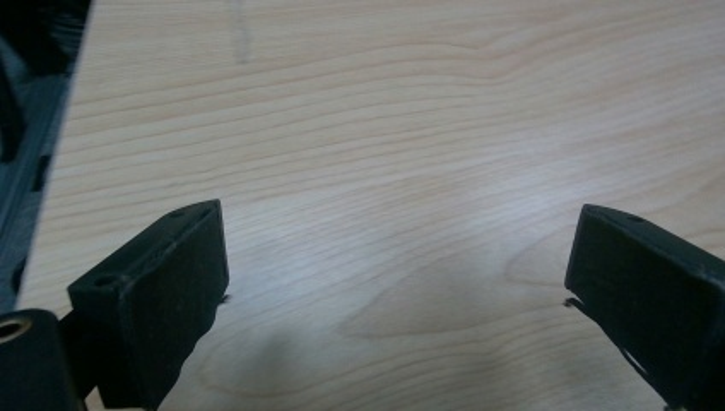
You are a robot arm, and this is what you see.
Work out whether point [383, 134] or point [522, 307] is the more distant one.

When point [383, 134] and point [522, 307] are compared by camera distance, the farther is point [383, 134].

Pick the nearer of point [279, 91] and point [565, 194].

Measured from the camera, the closer of point [279, 91] and point [565, 194] is point [565, 194].

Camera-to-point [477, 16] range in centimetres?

From the look of it, point [477, 16] is 21.2 cm from the camera.

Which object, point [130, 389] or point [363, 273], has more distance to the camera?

Seen from the camera, of point [130, 389] and point [363, 273] the further one is point [363, 273].

